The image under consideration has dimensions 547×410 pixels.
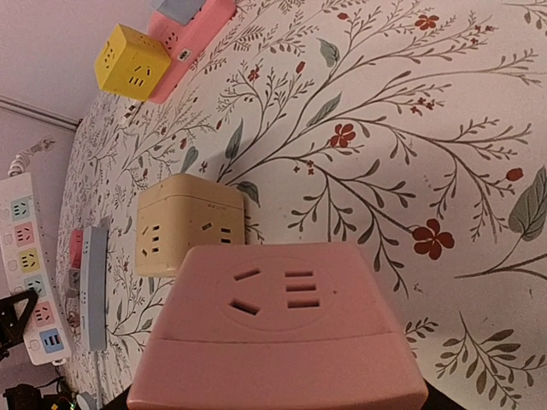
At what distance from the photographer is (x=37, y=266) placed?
33.4 cm

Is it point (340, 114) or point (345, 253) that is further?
point (340, 114)

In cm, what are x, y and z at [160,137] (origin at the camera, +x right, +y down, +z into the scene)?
(-12.9, -7.4, 30.5)

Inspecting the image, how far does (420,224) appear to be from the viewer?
0.124 m

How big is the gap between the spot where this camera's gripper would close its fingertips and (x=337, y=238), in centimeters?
7.3

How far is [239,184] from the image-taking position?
204 millimetres

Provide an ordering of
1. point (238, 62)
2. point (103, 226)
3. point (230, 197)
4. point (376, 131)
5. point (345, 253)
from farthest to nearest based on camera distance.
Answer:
point (103, 226), point (238, 62), point (230, 197), point (376, 131), point (345, 253)

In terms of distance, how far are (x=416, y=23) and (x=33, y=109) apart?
985 millimetres

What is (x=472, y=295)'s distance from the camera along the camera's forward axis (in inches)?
4.00

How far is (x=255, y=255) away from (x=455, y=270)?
3.41 inches

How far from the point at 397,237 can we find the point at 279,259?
2.52 inches

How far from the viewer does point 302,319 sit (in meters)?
0.073

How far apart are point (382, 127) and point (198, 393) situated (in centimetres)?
14.3

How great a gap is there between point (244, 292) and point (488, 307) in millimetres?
102

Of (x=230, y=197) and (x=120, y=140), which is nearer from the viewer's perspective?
(x=230, y=197)

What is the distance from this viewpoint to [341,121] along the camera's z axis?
0.161 meters

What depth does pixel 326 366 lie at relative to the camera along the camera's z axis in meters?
0.058

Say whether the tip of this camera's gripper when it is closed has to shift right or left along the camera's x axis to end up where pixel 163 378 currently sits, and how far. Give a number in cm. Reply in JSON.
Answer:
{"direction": "left", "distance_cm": 2.6}

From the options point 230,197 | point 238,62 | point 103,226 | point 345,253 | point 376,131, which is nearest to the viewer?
point 345,253

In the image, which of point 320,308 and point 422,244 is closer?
point 320,308

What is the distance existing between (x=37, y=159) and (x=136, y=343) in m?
0.755

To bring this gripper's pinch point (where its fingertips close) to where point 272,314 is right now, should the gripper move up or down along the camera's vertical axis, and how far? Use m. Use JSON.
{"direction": "up", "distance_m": 0.022}

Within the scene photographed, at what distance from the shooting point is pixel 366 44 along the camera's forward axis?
15.9 centimetres

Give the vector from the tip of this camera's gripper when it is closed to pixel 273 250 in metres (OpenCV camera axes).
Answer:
(-0.002, -0.035, 0.011)

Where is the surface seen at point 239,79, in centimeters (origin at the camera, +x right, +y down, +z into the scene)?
(-3.0, -10.6, 23.2)

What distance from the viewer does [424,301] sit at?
0.377 feet

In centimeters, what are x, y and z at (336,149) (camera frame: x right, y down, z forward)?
(3.4, -3.0, 16.0)
